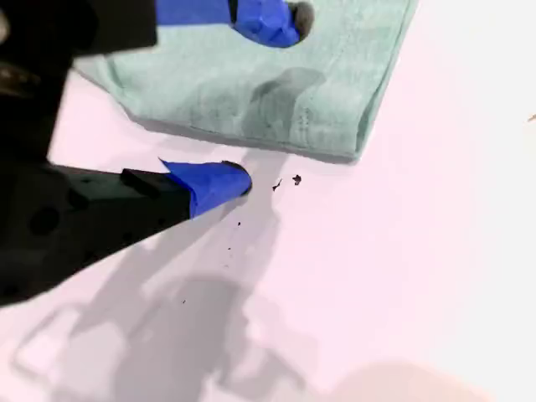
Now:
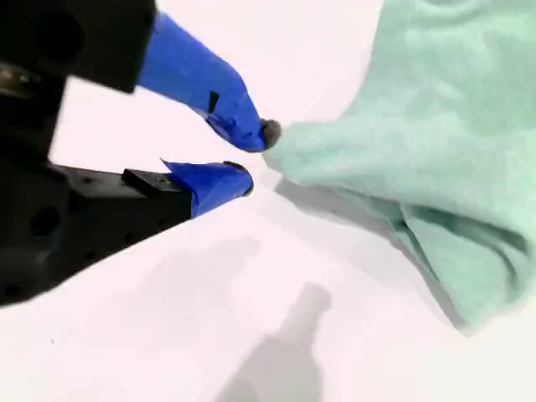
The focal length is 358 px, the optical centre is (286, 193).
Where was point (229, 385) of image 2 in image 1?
out of view
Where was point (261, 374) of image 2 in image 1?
out of view
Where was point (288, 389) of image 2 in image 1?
out of view
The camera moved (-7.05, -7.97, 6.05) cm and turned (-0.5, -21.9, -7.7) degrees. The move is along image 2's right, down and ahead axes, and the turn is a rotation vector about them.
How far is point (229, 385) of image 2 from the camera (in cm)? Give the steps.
In image 1: out of view, so can't triangulate
Depth ≈ 18.5 cm
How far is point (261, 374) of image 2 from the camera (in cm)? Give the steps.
In image 1: out of view, so can't triangulate
Depth ≈ 17.7 cm
